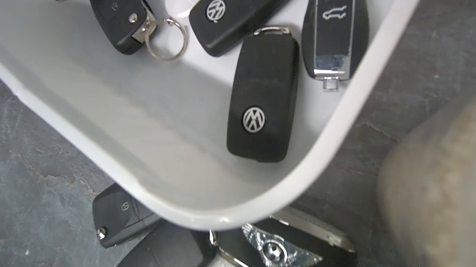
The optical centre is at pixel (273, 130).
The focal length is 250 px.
1. Estimate the camera-relative 3D coordinates of the black VW key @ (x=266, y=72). Units: m. Axes: x right, y down, z forward.
(-0.002, -0.027, 0.130)
